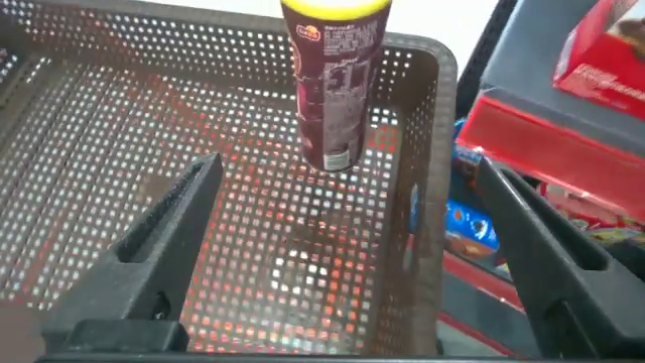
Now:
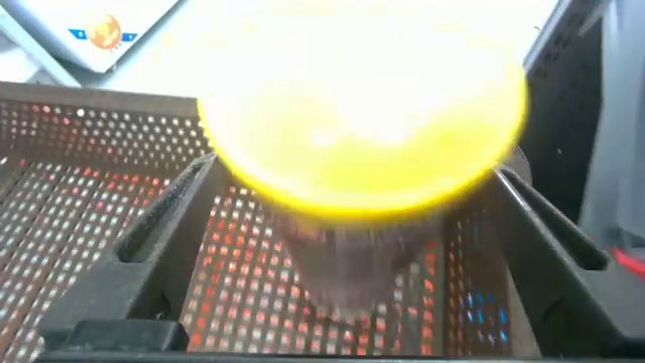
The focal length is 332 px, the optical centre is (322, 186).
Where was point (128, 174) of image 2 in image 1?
[145, 75]
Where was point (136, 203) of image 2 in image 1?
[154, 96]
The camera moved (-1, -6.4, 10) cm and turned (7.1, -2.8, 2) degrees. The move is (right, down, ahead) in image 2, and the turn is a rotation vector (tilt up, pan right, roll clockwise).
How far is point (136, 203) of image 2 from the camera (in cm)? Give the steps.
Same point in image 1: (154, 96)
Lens distortion: small
Corrected for the turn = (154, 96) rotated by (-7.1, 2.8, -2) degrees = (175, 146)
Shift in y = 146 − 203 = -57 px
Pixels from centre = 146 − 186 = -40 px
Depth = (focal length × move down − pixels from centre × move ahead) / shift = (332 × (-6.4) − (-40) × 10) / (-57) = (-2124.8 − (-400)) / (-57) = -1724.8 / (-57) = 30.3 cm
